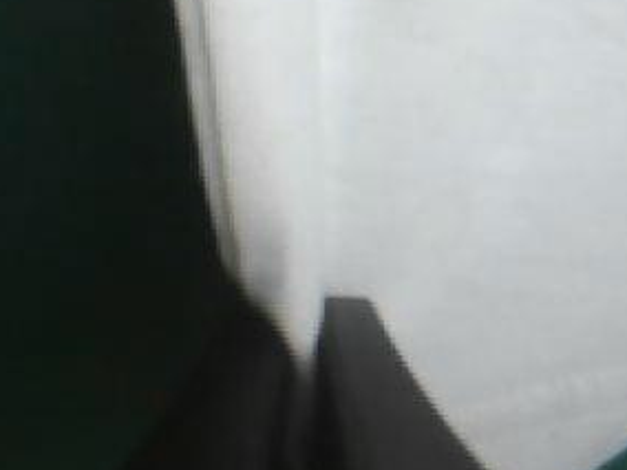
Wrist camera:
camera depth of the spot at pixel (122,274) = 15.3 centimetres
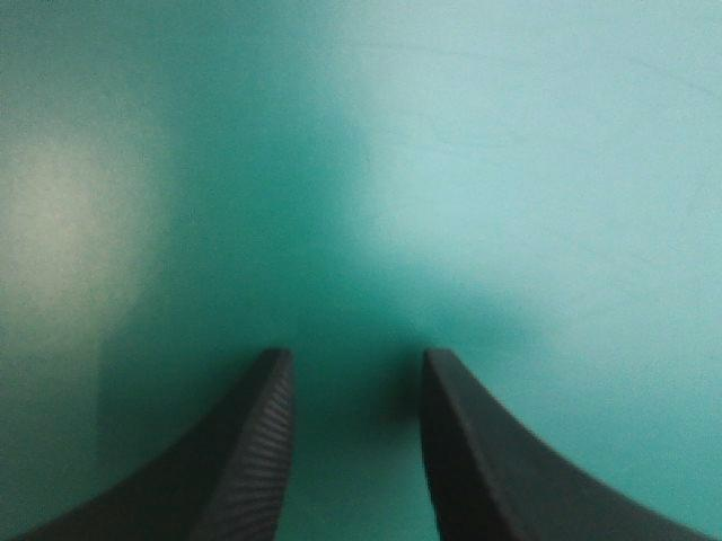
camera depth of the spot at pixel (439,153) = 11.7 centimetres
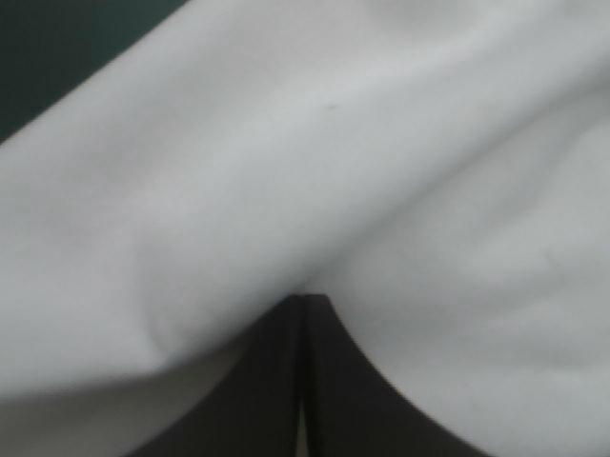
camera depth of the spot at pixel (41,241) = 10.6 centimetres
